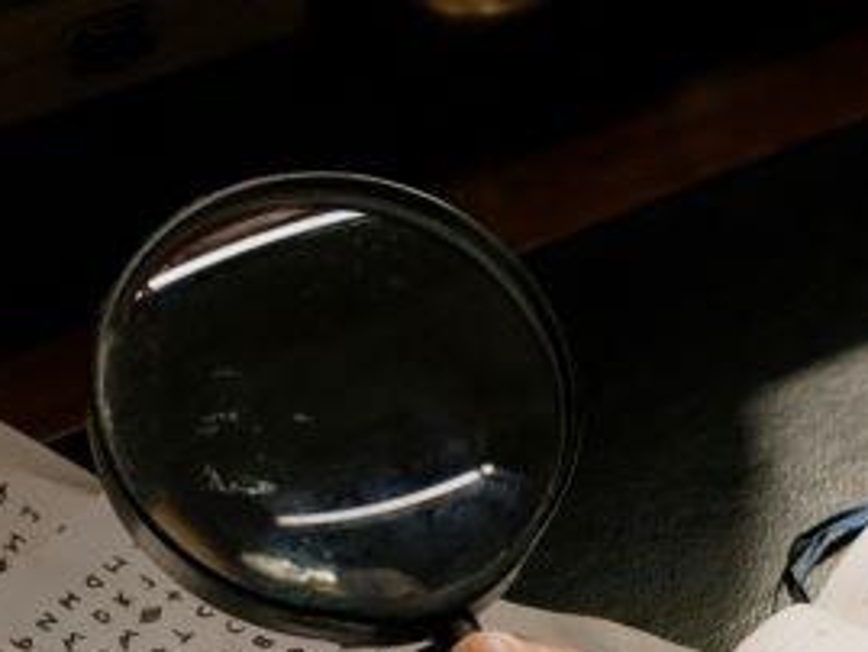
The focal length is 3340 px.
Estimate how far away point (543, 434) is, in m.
0.715
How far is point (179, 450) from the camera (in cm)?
68.9
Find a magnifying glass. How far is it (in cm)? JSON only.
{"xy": [337, 408], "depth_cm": 70.6}
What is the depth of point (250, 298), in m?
0.706
